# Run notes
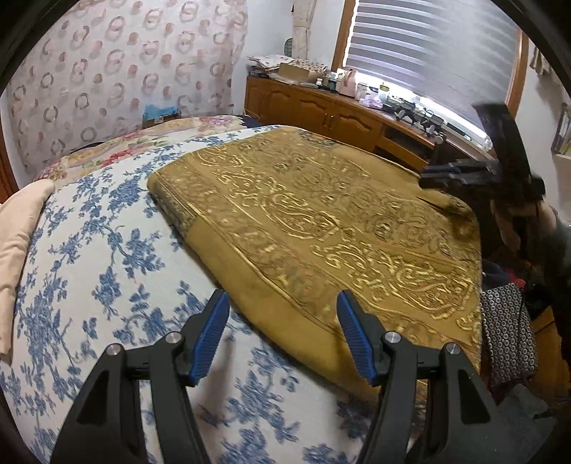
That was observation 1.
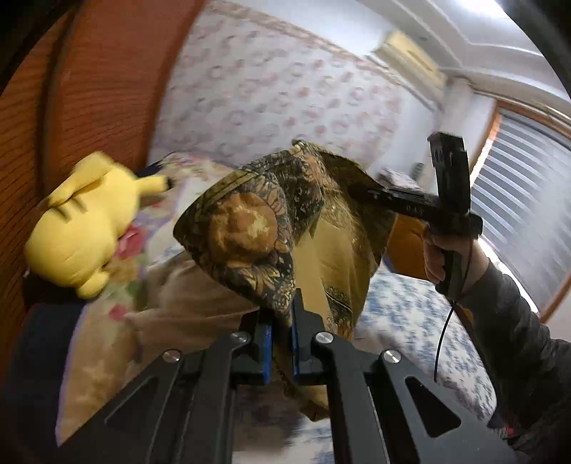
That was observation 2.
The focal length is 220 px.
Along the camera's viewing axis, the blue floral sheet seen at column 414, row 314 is 0.39 meters out.
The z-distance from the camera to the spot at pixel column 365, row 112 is 1.79 meters.
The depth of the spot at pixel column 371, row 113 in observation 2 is 1.80 meters.
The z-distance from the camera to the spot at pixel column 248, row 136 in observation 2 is 1.82 meters.
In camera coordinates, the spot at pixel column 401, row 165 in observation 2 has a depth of 2.17 meters.
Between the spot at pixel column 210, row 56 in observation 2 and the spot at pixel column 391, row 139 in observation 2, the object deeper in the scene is the spot at pixel column 391, row 139 in observation 2.
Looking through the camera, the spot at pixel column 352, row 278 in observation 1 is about 0.16 meters away.
